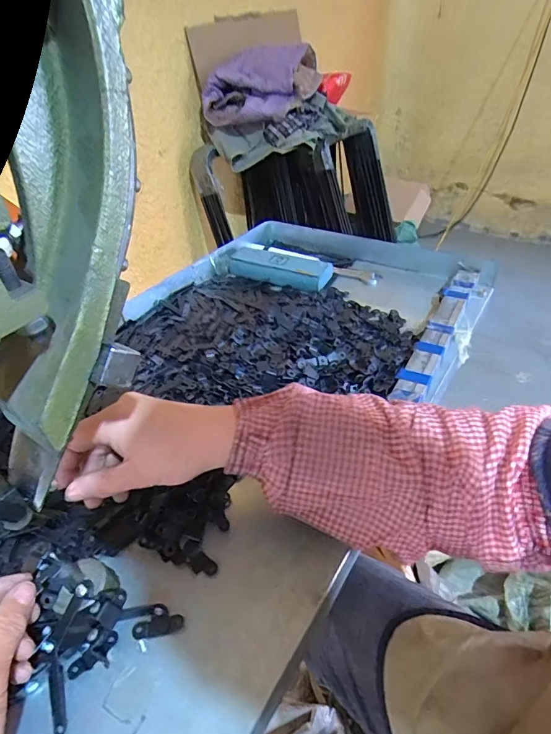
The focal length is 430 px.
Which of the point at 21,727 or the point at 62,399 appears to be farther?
the point at 21,727

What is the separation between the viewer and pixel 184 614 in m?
0.303

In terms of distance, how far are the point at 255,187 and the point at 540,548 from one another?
1602mm

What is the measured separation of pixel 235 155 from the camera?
1375 mm

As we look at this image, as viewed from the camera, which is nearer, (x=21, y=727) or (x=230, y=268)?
(x=21, y=727)

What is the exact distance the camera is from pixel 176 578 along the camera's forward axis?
0.323m

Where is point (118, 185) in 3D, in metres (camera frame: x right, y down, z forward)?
(-0.072, -0.083, 0.195)

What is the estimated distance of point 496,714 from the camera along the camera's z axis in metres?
0.394

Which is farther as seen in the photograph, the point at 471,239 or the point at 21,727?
the point at 471,239

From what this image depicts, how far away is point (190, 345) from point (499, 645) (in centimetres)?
45.7

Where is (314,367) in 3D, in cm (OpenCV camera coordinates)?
(4.3, 0.0, 47.2)

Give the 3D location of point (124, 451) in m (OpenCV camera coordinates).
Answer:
(-0.106, 0.059, 0.299)

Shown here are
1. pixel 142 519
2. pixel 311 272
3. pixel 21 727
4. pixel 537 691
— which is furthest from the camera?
pixel 311 272

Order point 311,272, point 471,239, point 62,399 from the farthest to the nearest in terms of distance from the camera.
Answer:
point 471,239
point 311,272
point 62,399

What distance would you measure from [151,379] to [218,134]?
3.815ft

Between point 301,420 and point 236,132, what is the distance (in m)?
1.306

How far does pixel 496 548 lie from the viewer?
0.297 m

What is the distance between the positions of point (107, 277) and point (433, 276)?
55.4 cm

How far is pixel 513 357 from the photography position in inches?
65.37

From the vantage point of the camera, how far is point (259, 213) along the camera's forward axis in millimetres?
1738

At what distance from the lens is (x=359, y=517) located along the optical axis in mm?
306

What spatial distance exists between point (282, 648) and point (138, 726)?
0.096 m

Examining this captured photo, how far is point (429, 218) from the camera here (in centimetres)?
267.5
